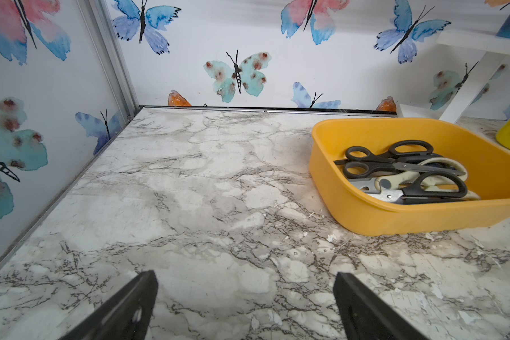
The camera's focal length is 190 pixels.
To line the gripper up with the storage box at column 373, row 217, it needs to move 5 inches to the right.
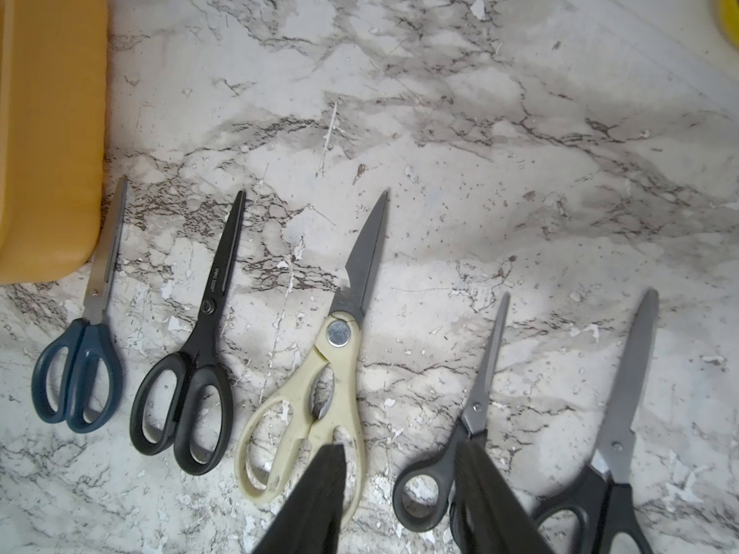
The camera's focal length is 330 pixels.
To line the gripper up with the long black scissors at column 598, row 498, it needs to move 4 inches to the right.
